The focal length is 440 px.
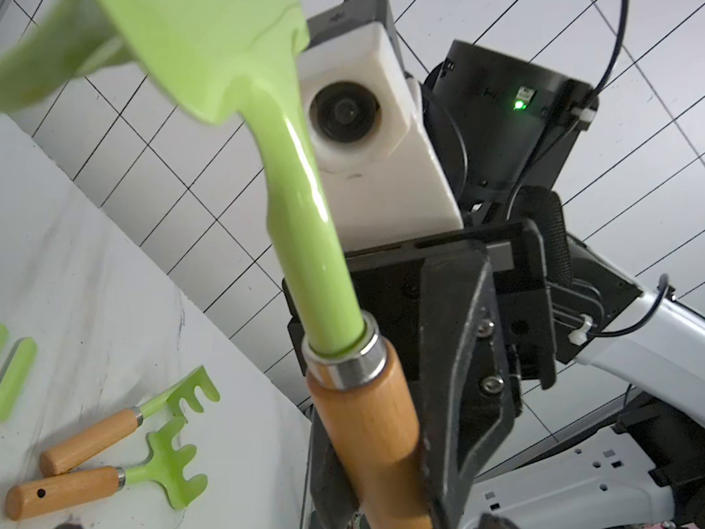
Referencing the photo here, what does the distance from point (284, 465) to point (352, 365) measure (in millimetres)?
531

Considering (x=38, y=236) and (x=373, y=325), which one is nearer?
(x=373, y=325)

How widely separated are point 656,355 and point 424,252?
0.771 ft

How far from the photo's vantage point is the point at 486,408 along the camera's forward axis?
15.2cm

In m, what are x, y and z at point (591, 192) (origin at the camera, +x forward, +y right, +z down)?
(0.663, 0.309, -0.088)

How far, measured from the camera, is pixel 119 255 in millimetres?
541

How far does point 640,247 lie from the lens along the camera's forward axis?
68.9 centimetres

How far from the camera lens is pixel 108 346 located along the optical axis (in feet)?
1.386

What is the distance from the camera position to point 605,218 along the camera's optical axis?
0.676m

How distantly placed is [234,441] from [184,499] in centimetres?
12.3

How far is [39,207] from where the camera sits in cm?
46.2

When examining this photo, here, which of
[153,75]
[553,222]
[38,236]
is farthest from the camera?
[38,236]

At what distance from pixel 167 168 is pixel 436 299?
0.572 metres

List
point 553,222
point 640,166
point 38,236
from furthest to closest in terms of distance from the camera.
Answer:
point 640,166 → point 38,236 → point 553,222

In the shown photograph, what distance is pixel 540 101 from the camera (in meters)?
0.201

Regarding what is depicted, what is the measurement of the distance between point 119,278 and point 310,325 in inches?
19.97

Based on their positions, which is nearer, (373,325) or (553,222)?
(373,325)

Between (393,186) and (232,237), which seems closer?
(393,186)

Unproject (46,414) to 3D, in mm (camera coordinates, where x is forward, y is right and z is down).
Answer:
(318, -255, 118)

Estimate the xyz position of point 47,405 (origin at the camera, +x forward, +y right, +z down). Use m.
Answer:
(0.324, -0.258, 0.112)

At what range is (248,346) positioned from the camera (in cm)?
69.0

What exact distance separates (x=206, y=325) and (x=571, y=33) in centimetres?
57.8

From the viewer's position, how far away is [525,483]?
1.429ft
